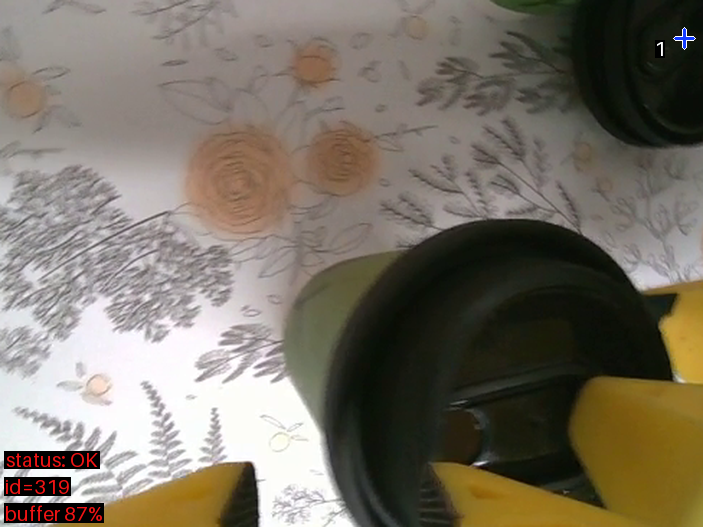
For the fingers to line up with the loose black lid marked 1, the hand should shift 15.8 centimetres to the right.
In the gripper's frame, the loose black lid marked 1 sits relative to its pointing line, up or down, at 6.2 centimetres up.
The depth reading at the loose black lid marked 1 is 25.1 centimetres.
